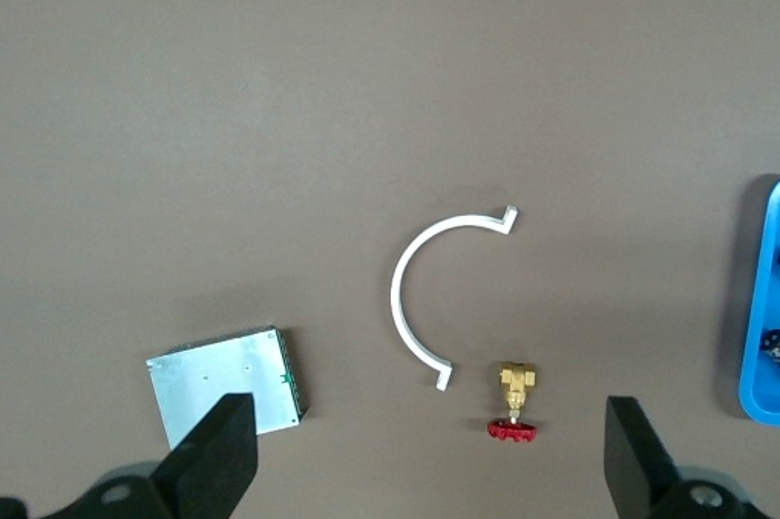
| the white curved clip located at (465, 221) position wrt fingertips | 0.3 in to the right; 0.3 in up; 17.1 in forward |
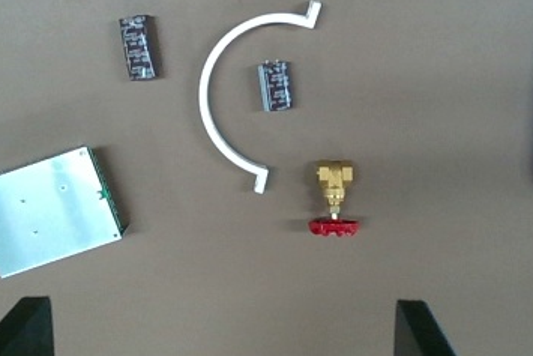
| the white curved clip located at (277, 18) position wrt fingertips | 1.0 in to the right; 4.6 in up; 16.2 in forward |
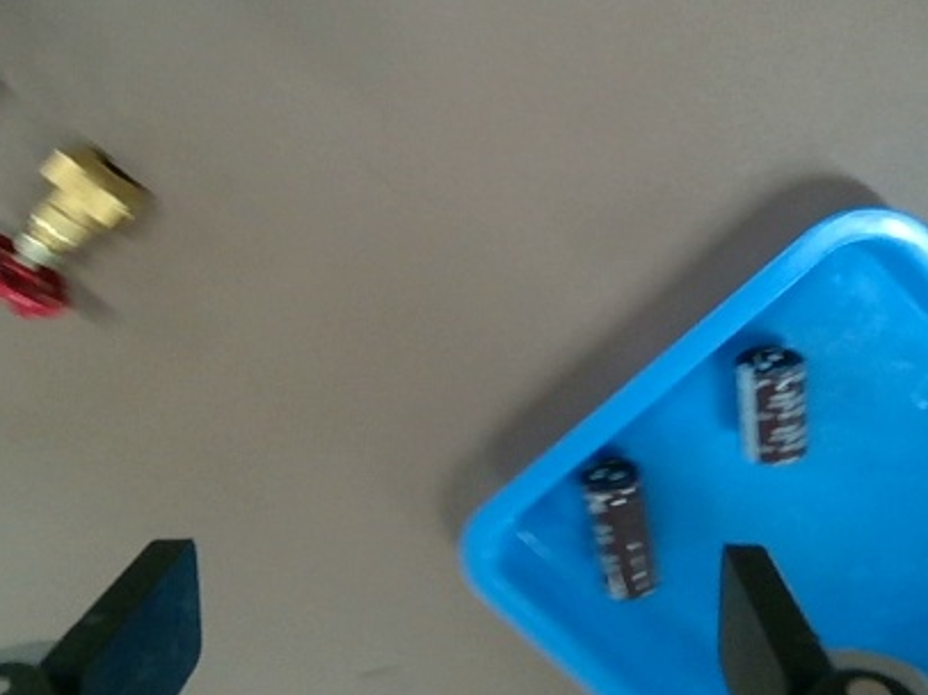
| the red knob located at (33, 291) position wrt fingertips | 8.0 in to the left; 1.1 in up; 9.0 in forward |
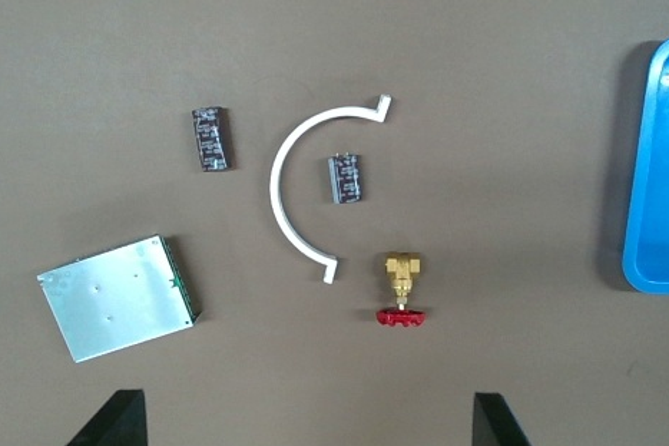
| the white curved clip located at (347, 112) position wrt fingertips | 0.5 in to the right; 5.0 in up; 15.5 in forward |
